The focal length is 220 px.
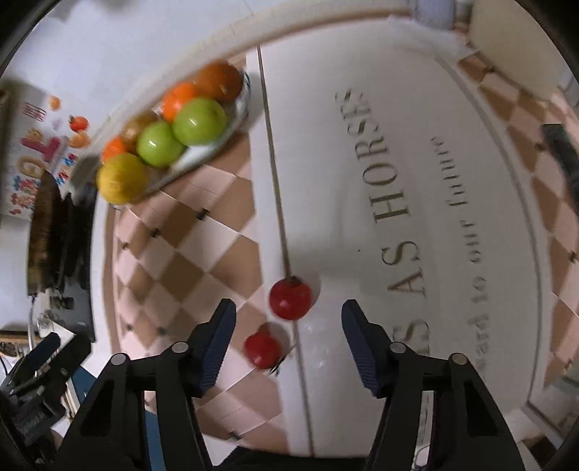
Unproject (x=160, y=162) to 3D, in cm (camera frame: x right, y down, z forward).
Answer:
(-14.6, -9.5, 21.3)

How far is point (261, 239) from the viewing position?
0.189 metres

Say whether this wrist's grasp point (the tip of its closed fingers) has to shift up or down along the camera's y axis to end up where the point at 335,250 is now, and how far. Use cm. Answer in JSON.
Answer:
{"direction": "up", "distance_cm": 3.4}

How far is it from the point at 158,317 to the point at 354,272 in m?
0.222

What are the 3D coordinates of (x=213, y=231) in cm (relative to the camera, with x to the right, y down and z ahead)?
(-7.2, -1.5, 20.9)

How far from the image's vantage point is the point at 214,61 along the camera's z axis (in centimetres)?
27.4

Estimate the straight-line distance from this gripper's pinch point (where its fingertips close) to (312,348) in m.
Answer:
0.057

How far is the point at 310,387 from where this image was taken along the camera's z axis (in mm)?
156

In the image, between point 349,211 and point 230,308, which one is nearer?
point 230,308

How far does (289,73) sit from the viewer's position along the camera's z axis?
211 mm

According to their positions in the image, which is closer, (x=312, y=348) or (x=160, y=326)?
(x=312, y=348)

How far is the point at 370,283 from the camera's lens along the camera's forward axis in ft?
0.506

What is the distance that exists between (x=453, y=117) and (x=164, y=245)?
0.336 meters

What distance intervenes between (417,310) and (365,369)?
3.52 inches

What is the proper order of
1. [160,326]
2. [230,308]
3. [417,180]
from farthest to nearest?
[160,326]
[417,180]
[230,308]

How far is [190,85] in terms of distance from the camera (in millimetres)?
201

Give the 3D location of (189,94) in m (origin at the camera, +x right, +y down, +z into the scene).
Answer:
(-0.117, -0.179, 0.200)

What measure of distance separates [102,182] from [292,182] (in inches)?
8.25

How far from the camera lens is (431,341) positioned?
130mm

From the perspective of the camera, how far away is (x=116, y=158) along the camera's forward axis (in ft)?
0.590

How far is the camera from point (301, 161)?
0.187m

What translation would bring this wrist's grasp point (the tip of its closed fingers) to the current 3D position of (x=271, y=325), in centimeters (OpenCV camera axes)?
(-1.5, 2.8, 4.6)

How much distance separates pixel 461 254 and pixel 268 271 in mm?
156

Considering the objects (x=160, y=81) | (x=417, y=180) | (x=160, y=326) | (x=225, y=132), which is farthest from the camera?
(x=160, y=81)

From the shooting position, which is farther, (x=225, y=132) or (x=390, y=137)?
(x=225, y=132)

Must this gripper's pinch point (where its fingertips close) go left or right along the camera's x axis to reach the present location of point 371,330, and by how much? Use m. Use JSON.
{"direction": "right", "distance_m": 0.034}

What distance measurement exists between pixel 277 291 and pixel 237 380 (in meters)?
0.104
